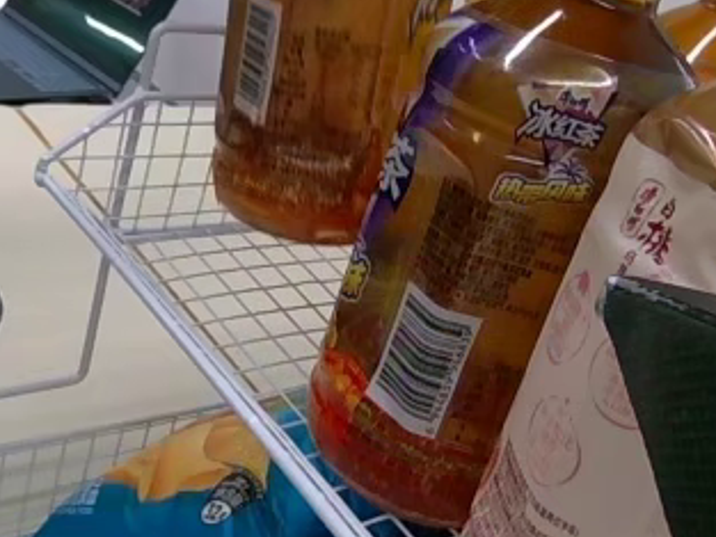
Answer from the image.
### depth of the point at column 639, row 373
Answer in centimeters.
10.2 centimeters

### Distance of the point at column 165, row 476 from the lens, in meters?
0.348 meters

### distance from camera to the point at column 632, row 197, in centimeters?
17.1 centimeters

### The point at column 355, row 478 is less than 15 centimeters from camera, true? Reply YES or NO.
NO

